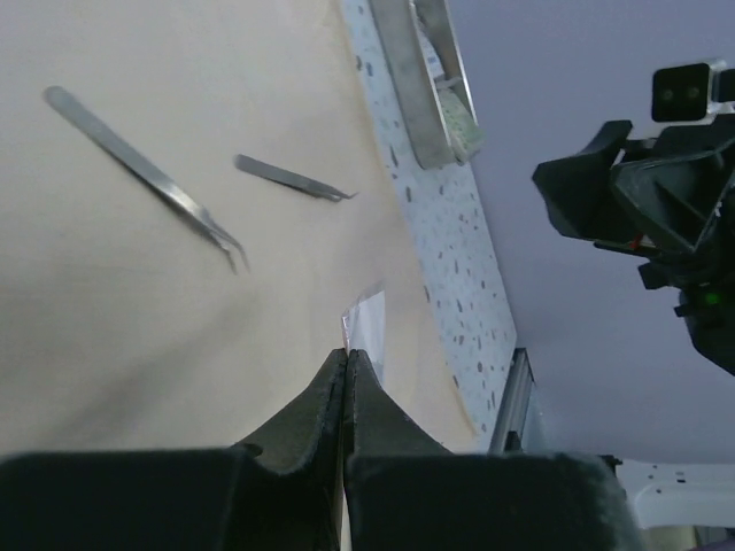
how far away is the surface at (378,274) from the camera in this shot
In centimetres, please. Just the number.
39.4
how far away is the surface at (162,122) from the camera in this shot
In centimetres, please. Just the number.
22.6
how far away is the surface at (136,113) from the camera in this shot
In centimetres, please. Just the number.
21.3
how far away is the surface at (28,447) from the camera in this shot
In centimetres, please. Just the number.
15.8
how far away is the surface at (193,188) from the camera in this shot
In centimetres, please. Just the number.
23.7
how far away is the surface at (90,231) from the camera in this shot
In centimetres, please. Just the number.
18.7
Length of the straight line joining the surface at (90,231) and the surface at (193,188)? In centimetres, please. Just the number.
6.2
